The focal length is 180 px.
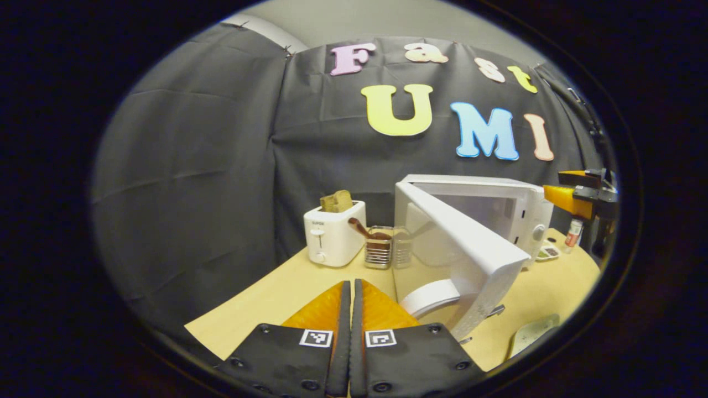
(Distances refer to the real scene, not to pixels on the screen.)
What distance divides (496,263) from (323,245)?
1.437 feet

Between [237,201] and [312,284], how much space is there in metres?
0.522

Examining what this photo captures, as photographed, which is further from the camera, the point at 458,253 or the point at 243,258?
the point at 243,258

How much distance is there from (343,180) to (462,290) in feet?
2.469

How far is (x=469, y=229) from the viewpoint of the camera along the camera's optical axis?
0.110 m

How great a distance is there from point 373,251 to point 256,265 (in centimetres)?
60.2

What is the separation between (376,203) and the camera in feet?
2.589

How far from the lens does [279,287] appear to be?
0.371 meters

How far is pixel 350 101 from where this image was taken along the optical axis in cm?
71.9

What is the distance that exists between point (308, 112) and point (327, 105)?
105 millimetres

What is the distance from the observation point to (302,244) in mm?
942

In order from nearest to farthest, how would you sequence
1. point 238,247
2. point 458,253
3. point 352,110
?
point 458,253
point 238,247
point 352,110

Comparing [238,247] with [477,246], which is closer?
[477,246]

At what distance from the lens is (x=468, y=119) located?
61.4cm

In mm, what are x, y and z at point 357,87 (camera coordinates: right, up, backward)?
(13, 662, -705)

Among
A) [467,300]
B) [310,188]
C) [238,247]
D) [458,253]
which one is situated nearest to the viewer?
[467,300]

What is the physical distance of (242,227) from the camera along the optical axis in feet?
2.159

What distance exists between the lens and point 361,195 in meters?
0.797

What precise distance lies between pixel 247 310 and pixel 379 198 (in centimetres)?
68.8

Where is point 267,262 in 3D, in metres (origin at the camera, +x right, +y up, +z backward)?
(-0.443, -0.343, -0.776)

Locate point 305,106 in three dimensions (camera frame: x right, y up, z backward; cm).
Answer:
(-25.4, 56.6, -75.6)

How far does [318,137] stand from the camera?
778 millimetres
